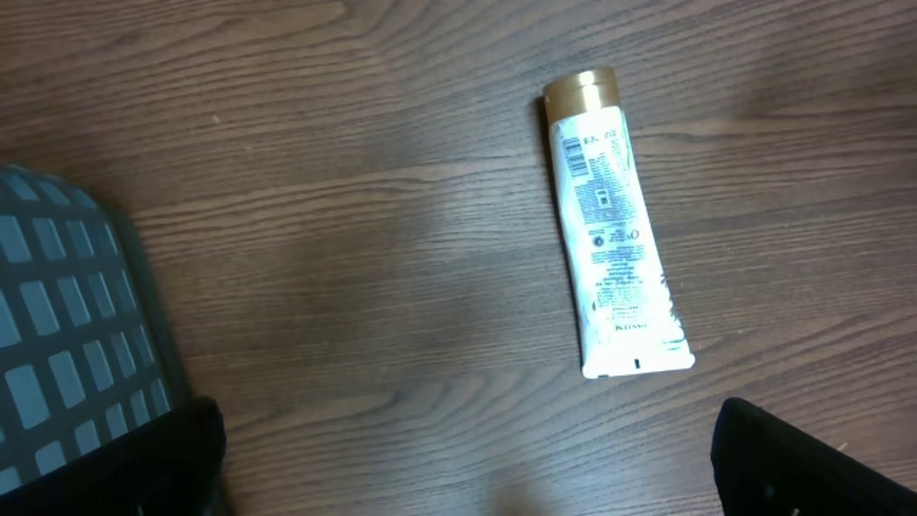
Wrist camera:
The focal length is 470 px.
Is the gripper going to be short of the gold cap even after moving 10 cm in the direction it points? (yes/no)
Yes
Where is the gold cap left-right relative to the gripper fingers, and how far (centimetres)? Round it.
With respect to the gripper tips, the lateral displacement of the gold cap is 8 cm to the right.
